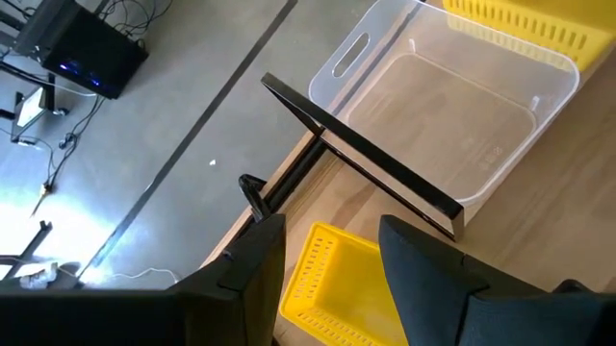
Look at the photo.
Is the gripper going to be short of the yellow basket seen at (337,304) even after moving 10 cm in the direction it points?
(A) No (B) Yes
B
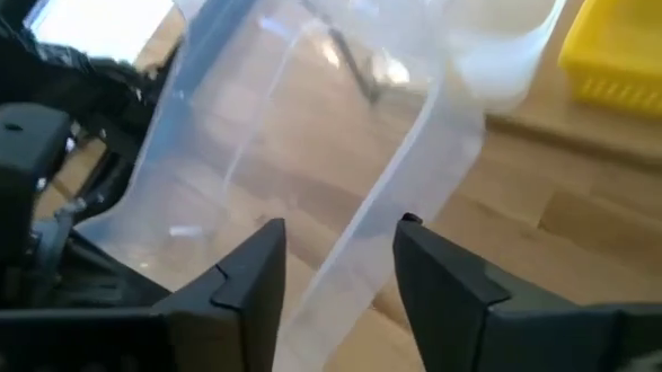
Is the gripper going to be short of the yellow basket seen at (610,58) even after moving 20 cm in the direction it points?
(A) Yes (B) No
B
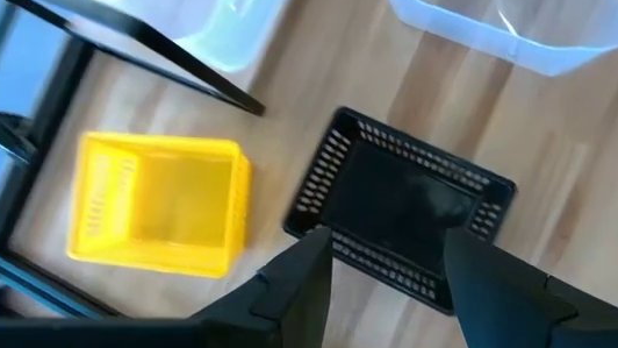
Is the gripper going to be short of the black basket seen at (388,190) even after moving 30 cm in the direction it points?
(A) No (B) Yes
A
